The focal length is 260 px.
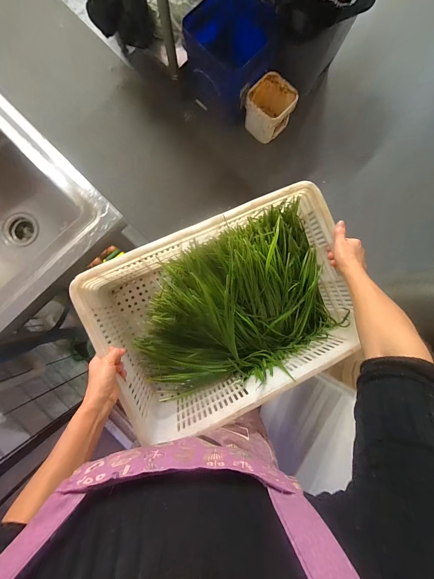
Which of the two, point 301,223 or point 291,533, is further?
point 301,223

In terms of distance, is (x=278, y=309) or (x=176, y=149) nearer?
(x=278, y=309)

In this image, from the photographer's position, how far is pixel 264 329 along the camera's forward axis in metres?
0.699

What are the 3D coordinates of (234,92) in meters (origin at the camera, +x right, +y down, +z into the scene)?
(0.091, -1.026, 1.358)

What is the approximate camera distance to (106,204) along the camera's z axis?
61.4 centimetres

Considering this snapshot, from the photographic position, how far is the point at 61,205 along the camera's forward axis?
3.430 feet

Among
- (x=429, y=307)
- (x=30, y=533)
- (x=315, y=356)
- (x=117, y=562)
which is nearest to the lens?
(x=117, y=562)

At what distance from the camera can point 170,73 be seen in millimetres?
1384

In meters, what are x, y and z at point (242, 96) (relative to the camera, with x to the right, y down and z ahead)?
(0.133, -0.989, 1.331)

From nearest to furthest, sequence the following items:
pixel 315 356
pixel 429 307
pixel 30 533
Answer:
pixel 30 533 → pixel 315 356 → pixel 429 307

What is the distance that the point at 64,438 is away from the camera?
1.379 ft

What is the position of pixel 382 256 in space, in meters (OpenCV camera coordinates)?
(0.931, -0.187, 1.467)

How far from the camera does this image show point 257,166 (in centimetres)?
158.0

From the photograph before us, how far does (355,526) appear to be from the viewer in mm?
194

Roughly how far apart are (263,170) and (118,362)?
1.439 metres

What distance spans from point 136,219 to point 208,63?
896 millimetres

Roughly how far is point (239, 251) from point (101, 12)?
1.679 m

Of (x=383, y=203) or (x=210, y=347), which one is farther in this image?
(x=383, y=203)

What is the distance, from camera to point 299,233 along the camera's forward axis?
2.355ft

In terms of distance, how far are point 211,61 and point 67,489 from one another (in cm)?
167.5

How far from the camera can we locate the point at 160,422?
0.651 meters

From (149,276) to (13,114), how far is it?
1.665 ft

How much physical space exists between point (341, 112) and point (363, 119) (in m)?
0.137
